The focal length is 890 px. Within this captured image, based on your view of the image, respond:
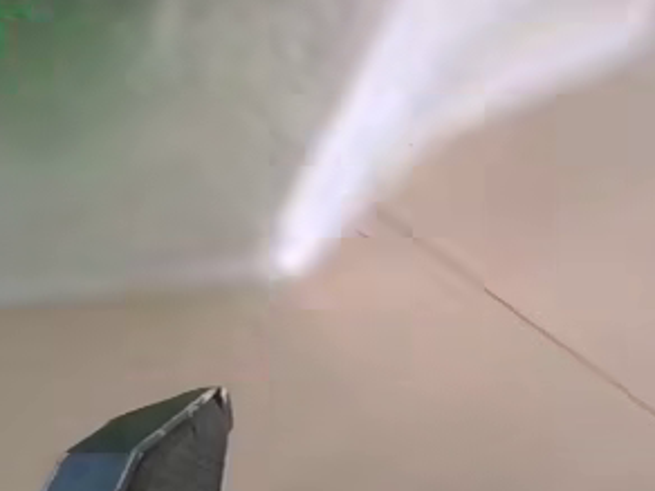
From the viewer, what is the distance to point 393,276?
0.20 meters

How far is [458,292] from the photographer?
199 mm

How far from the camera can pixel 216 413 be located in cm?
9.7

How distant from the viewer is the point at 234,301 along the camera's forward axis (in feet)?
0.62

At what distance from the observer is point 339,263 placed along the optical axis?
20.2 centimetres

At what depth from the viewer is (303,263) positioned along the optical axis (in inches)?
7.89

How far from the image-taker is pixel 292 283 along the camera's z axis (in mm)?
196

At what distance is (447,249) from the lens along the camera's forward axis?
209 millimetres

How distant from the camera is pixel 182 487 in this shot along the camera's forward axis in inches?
3.24
